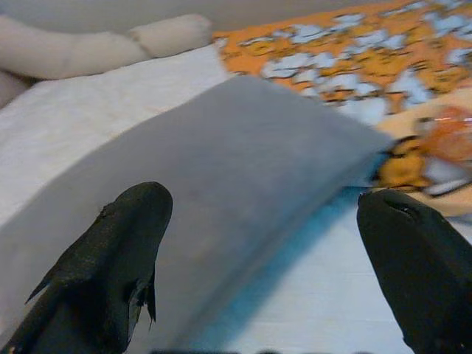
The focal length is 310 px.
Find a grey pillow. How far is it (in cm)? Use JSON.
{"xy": [251, 155], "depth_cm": 27.8}
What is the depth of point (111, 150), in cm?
30.2
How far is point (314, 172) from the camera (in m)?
0.297
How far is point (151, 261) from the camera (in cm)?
8.6
